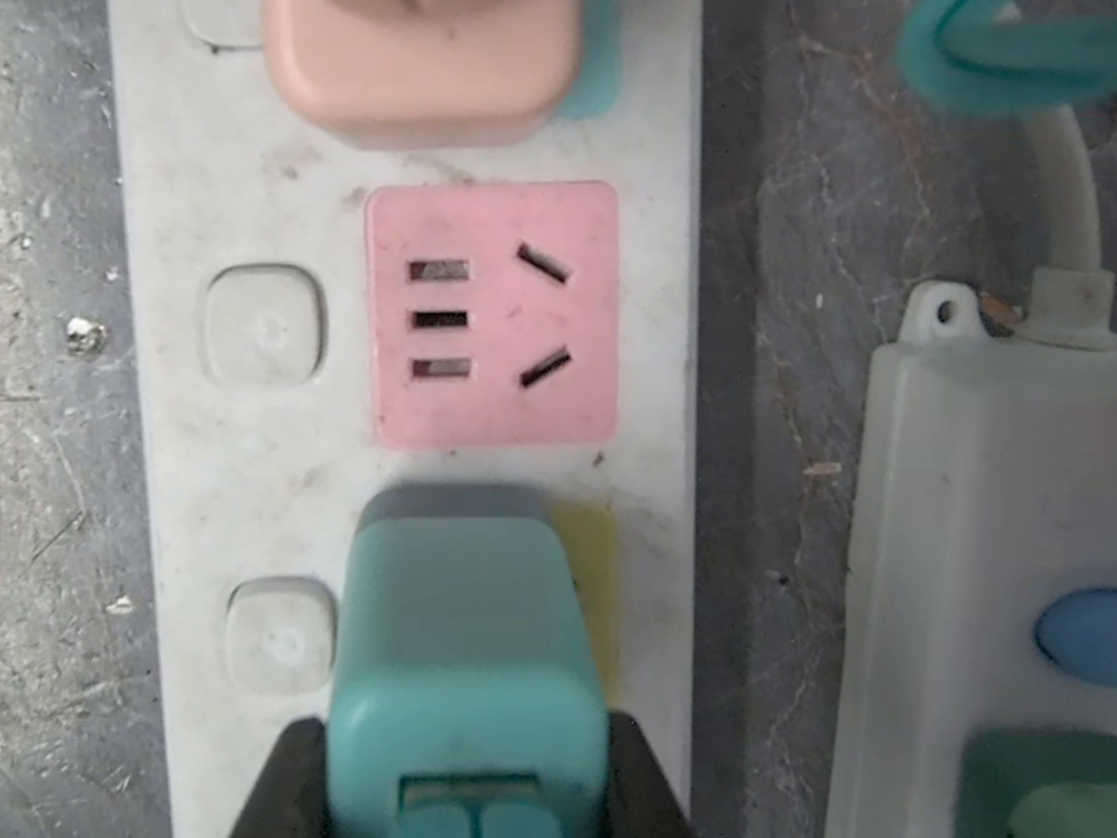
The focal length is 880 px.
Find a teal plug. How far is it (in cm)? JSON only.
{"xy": [465, 698], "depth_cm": 7.9}
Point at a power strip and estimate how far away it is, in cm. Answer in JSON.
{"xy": [1056, 595], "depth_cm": 13.0}
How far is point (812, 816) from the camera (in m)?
0.167
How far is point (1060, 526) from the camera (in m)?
0.128
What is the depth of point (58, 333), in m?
0.149
